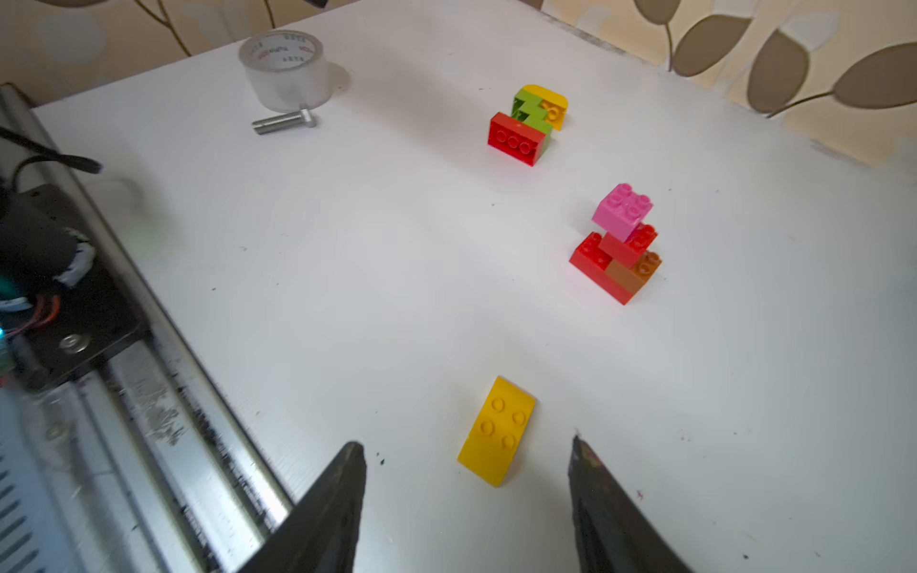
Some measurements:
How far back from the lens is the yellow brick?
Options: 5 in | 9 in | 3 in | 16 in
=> 9 in
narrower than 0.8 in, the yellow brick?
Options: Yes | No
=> No
